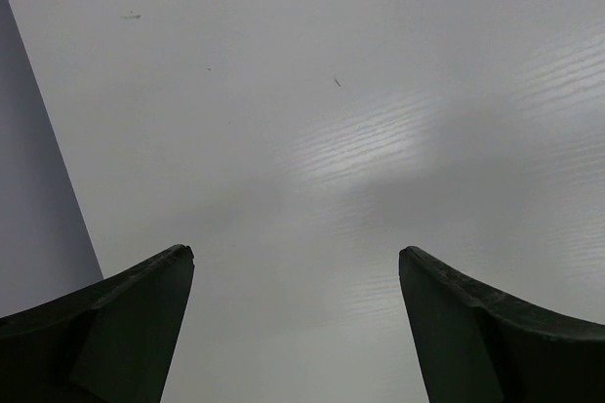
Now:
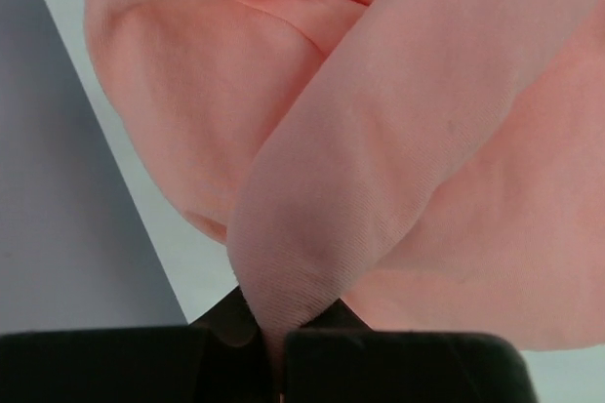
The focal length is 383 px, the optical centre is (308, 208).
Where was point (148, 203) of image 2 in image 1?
[88, 203]
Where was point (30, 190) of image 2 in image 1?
[15, 192]
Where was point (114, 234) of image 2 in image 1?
[68, 234]
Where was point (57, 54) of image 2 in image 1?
[47, 118]
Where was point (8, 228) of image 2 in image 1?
out of view
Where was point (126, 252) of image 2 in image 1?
[75, 249]
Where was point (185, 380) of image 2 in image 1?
on the gripper
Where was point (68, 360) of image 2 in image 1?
on the gripper
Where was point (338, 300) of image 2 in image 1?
on the gripper
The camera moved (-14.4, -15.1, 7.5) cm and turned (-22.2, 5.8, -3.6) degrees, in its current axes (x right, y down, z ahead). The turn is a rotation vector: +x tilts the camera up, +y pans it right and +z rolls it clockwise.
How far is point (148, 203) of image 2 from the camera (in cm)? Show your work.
Match in image 1: (88, 203)
Lens distortion: small
Without the rotation = (88, 203) rotated by (22.2, -5.8, 3.6) degrees = (13, 21)
Parallax in y = 21 - 203 = -182 px
Pixels from centre = 21 - 208 = -187 px
Depth = (focal length × move down - pixels from centre × move ahead) / parallax = (383 × (-15.1) - (-187) × 7.5) / (-182) = (-5783.3 - (-1402.5)) / (-182) = -4380.8 / (-182) = 24.1 cm
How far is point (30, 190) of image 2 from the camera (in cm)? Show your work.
Match in image 1: (15, 192)
Lens distortion: small
Without the rotation = (15, 192) rotated by (22.2, -5.8, 3.6) degrees = (-85, -2)
Parallax in y = -2 - 190 = -192 px
Pixels from centre = -2 - 208 = -210 px
Depth = (focal length × move down - pixels from centre × move ahead) / parallax = (383 × (-15.1) - (-210) × 7.5) / (-192) = (-5783.3 - (-1575)) / (-192) = -4208.3 / (-192) = 21.9 cm
